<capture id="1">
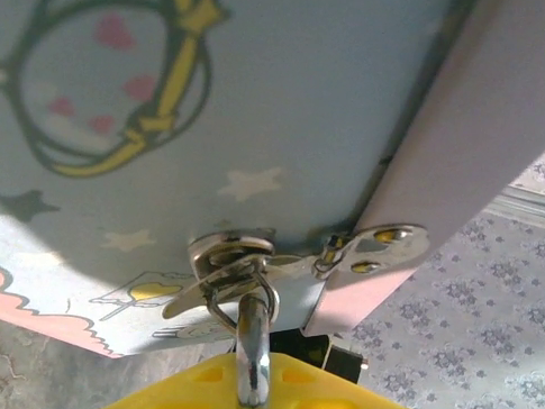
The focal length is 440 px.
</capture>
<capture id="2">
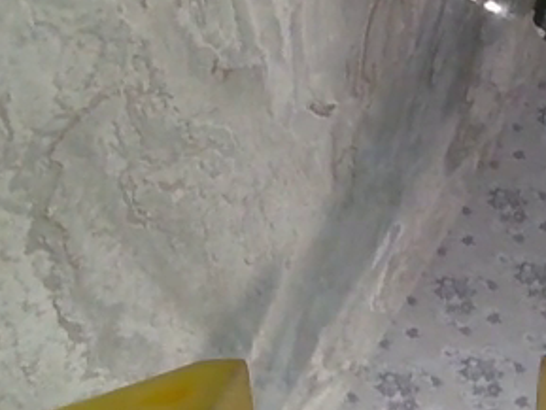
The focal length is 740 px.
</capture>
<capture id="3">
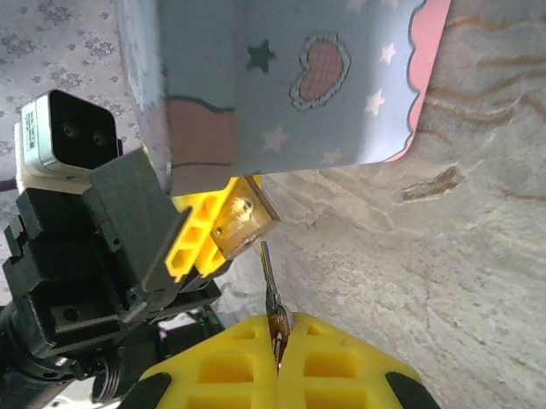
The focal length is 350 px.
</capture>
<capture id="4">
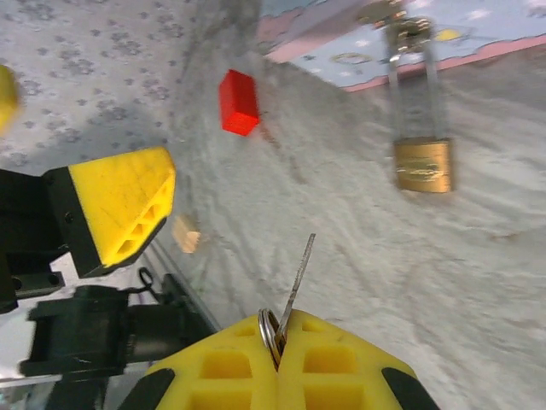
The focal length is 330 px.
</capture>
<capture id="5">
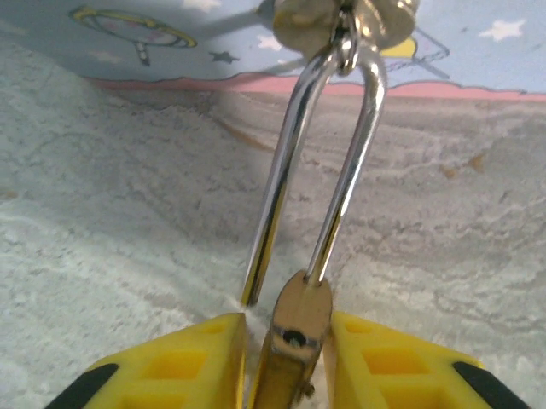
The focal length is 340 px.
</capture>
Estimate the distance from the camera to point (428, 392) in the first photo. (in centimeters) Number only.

66.9

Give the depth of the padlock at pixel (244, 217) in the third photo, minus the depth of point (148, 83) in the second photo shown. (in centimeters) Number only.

-3.1

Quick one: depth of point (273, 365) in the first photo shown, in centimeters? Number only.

8.2

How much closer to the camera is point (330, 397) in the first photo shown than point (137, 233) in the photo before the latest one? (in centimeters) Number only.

10.2

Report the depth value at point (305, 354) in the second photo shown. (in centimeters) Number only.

46.4

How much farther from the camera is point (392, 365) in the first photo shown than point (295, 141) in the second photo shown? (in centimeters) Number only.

41.6

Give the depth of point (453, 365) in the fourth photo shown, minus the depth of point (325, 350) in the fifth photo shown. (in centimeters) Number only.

6.6

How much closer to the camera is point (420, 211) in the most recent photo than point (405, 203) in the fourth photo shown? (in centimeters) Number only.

9.4

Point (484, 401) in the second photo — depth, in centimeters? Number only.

75.5

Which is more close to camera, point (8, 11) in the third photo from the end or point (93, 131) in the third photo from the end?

point (93, 131) in the third photo from the end

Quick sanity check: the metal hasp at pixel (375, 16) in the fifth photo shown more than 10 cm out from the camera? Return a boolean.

False

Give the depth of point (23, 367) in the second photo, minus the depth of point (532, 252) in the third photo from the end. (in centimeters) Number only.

12.1

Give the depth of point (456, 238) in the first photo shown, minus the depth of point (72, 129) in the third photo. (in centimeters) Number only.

60.0

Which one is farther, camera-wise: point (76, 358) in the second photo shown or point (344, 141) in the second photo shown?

point (344, 141) in the second photo shown

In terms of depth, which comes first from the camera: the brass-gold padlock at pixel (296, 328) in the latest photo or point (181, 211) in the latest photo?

brass-gold padlock at pixel (296, 328) in the latest photo

